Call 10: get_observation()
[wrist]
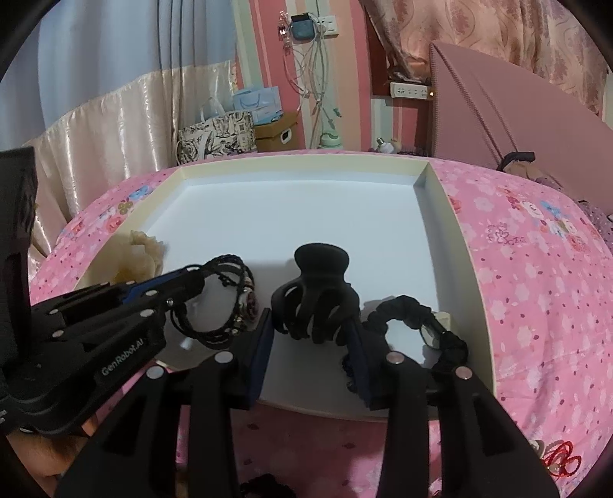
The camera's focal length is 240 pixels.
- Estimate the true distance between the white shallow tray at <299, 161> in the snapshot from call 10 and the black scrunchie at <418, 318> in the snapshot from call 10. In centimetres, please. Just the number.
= 21.2
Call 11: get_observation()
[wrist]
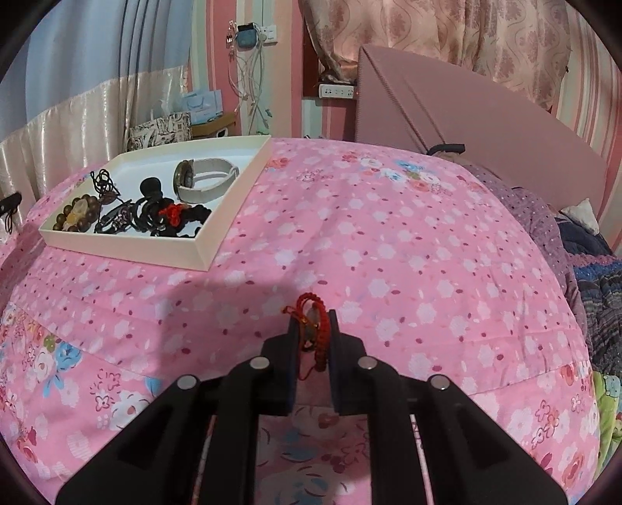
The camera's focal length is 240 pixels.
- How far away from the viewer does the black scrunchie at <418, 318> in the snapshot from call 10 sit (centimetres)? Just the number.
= 12.7
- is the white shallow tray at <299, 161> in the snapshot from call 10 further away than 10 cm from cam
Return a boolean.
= True
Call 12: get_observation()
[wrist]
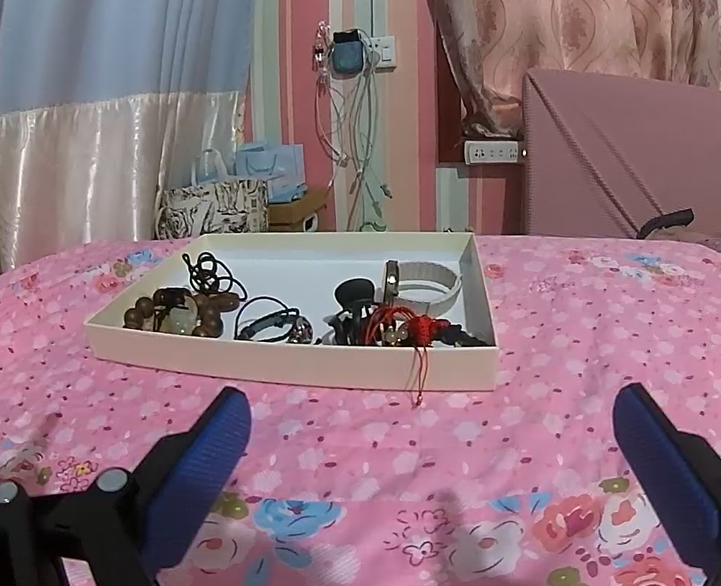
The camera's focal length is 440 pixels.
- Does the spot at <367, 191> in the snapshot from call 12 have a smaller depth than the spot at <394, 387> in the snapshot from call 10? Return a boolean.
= False
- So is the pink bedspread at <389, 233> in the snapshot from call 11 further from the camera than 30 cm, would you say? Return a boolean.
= False
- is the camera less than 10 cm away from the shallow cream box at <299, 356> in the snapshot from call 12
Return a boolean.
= False
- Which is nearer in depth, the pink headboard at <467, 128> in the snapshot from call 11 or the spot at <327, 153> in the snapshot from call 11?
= spot at <327, 153> in the snapshot from call 11
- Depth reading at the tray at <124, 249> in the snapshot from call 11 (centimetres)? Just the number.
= 16.7
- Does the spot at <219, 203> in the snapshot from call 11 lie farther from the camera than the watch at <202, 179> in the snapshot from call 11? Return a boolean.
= False
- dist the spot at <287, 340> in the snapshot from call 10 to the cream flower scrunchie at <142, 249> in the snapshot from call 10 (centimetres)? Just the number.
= 16.0
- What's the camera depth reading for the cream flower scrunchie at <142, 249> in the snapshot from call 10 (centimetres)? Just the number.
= 18.3
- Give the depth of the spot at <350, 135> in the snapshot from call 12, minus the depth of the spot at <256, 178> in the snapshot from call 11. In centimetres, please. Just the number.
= 90.6
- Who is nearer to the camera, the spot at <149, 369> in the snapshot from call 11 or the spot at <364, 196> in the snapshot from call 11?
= spot at <149, 369> in the snapshot from call 11
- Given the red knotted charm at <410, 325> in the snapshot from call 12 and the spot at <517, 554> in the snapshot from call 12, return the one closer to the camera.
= spot at <517, 554> in the snapshot from call 12
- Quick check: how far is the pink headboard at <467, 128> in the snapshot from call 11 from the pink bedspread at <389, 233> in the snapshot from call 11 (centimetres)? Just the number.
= 96.6
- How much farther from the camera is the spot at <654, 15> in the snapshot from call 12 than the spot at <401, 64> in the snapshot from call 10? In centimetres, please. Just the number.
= 21.9
